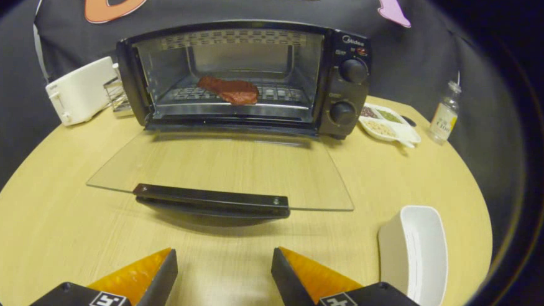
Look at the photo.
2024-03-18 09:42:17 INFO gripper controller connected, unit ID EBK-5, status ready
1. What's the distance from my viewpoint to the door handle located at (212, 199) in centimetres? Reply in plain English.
15.0 cm from the camera.
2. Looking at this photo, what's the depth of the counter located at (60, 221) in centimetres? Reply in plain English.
12.9 cm.
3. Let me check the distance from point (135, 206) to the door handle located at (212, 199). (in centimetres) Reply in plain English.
Somewhere around 11.0 cm.
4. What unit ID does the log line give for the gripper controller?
EBK-5
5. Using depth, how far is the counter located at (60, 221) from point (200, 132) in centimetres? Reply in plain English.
My estimate is 26.3 cm.
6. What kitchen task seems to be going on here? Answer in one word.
Cooking
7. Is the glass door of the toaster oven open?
Yes, the toaster oven's glass door is folded down and open.
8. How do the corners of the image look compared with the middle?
The corners are much darker than the middle, especially on the right side.
